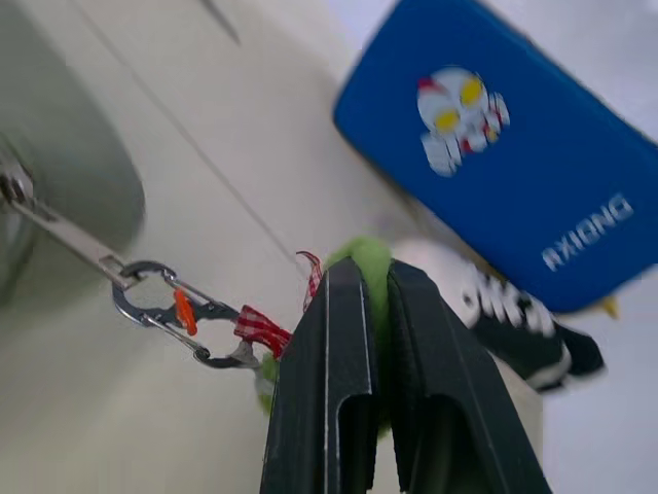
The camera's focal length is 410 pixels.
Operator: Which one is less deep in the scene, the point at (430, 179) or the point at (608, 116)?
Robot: point at (608, 116)
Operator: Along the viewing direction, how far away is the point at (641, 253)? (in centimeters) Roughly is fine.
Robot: 40
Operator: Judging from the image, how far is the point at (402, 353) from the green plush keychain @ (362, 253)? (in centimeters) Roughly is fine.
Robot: 3
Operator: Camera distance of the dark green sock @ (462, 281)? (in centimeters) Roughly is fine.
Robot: No dark green sock visible
